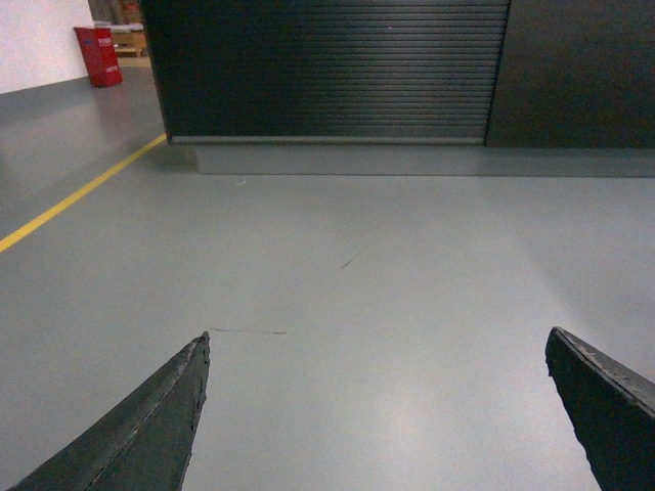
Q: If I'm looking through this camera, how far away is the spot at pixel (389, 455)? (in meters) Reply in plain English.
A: About 0.70 metres.
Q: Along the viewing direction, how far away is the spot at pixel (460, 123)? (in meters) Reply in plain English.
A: The camera is 1.68 metres from the spot at pixel (460, 123).
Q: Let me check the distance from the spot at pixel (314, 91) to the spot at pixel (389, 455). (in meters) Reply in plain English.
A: Somewhere around 1.41 metres.
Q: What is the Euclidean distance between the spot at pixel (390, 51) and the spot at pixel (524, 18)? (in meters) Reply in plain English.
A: approx 0.47 metres
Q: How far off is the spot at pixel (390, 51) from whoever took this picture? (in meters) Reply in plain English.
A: Close to 1.58 metres.
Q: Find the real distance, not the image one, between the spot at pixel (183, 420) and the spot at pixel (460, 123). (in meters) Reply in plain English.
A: Looks like 1.78 metres.
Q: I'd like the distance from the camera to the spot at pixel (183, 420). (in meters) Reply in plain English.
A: Maybe 0.08 metres.
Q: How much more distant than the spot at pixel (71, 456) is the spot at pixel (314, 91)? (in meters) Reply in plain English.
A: Depth difference is 1.60 metres.
